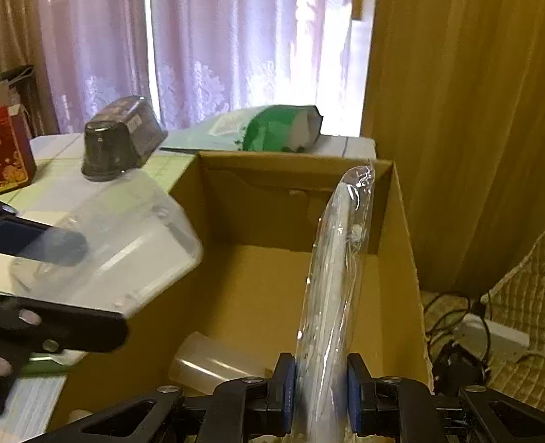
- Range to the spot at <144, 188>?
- 18.3 centimeters
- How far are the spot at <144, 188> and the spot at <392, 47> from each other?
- 58.0 centimeters
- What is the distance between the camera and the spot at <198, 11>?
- 137.0 centimeters
